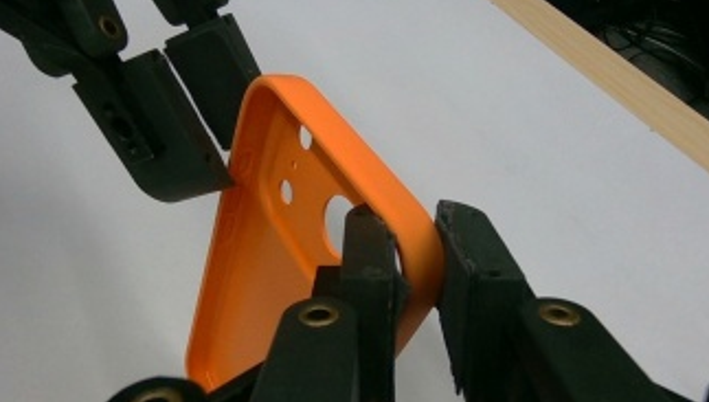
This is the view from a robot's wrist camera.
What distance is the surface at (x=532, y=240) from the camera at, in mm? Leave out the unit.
300

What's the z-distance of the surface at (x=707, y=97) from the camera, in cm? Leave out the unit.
152.7

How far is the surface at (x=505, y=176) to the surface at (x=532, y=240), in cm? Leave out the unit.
5.4

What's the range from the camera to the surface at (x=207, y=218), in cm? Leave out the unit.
28.7

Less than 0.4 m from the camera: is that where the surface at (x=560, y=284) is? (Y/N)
Y

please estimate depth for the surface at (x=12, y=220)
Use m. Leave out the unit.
0.272

